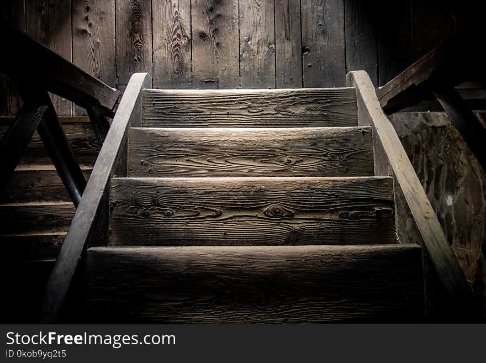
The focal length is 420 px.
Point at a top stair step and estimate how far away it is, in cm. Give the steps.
Position in the image: (249, 108)
Edges: (143, 108), (355, 108)
Size in pixels = 355 - 143 = 212 px
Real size ≈ 85.8 cm
Depth = focal length × real size / size in pixels = 420 × 85.8 / 212 = 170.0 cm
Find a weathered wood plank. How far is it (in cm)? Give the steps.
Position in the image: (255, 283)
Edges: (89, 286), (421, 283)
Size in pixels = √((421 - 89)² + (286 - 283)²) = 332 px
Real size ≈ 84.9 cm
Depth = focal length × real size / size in pixels = 420 × 84.9 / 332 = 107.4 cm
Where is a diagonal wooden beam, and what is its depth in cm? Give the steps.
Position in the image: (55, 139)
Edges: (25, 79), (80, 199)
Size in pixels = √((80 - 25)² + (199 - 79)²) = 132 px
Real size ≈ 40.4 cm
Depth = focal length × real size / size in pixels = 420 × 40.4 / 132 = 128.5 cm
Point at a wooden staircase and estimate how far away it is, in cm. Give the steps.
Position in the image: (254, 215)
Edges: (110, 206), (420, 248)
Size in pixels = √((420 - 110)² + (248 - 206)²) = 313 px
Real size ≈ 94.3 cm
Depth = focal length × real size / size in pixels = 420 × 94.3 / 313 = 126.5 cm
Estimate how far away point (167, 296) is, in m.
1.06
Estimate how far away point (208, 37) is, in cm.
222.6
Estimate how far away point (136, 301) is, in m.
1.06
